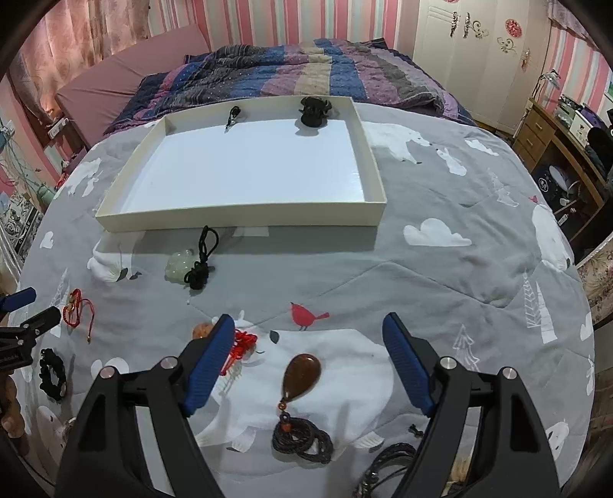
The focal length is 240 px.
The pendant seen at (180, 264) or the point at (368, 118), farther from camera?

The point at (368, 118).

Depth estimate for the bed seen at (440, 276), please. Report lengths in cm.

Around 19.4 centimeters.

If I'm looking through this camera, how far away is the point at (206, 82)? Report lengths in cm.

Around 107.1 centimeters.

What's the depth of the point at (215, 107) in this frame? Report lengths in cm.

Around 31.4 centimeters.

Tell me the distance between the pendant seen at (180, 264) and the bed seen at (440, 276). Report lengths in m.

Around 0.246 meters.

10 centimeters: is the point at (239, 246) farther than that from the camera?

Yes.

